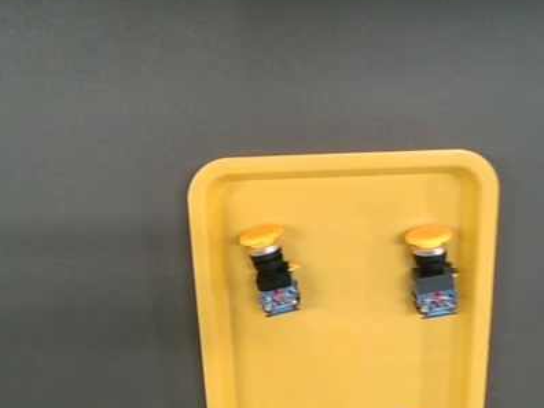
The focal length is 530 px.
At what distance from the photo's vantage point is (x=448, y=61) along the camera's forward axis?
1.530ft

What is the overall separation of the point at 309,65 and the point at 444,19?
11.8 cm

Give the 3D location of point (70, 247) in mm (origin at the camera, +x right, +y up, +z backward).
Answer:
(-196, -43, -513)

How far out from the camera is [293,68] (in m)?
0.473

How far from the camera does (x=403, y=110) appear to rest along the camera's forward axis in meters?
0.475

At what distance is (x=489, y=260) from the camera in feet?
1.535

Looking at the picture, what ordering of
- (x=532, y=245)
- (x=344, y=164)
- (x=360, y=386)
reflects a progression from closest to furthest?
1. (x=344, y=164)
2. (x=532, y=245)
3. (x=360, y=386)

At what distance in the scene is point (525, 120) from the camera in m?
0.472

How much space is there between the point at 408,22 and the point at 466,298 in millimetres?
250

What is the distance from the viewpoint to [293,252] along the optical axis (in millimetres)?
501

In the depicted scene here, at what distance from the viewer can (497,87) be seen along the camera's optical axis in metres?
0.468

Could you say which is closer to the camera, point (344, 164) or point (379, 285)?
point (344, 164)

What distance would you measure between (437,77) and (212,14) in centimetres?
20.1

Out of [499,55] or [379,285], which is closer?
[499,55]

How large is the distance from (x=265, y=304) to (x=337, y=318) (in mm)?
77

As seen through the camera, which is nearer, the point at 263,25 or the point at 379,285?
the point at 263,25

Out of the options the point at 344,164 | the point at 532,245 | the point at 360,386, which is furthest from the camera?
the point at 360,386

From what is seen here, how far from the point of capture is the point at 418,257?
1.542 ft

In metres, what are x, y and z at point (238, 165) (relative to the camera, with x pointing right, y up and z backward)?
(-0.029, 0.032, -0.462)

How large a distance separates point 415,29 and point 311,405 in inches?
14.54

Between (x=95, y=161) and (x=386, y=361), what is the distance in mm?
341

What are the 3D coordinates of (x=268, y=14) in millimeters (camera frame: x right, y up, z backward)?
(-3, 160, -466)

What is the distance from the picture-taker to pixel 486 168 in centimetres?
45.5
